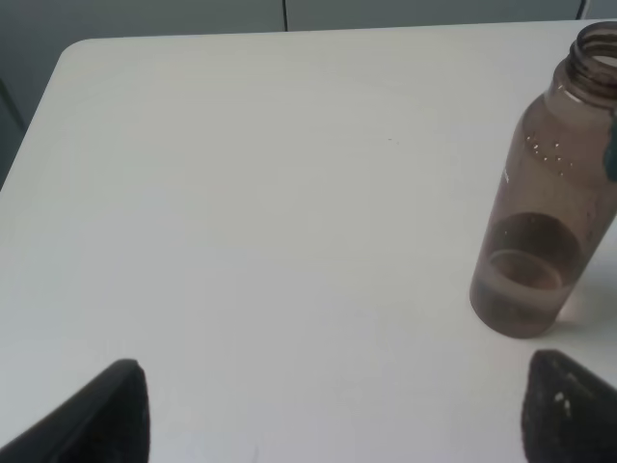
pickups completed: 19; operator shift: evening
**What's the depth to the point at (182, 307)? Answer in inches.**
16.7 in

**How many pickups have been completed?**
19 pickups

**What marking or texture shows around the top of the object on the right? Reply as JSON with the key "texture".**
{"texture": "raised ridges like screw threads"}

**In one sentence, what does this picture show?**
An open, see-through brownish-grey bottle with some liquid in it stands on the right of a plain white surface, with two dark gripper tips at the bottom of the view.

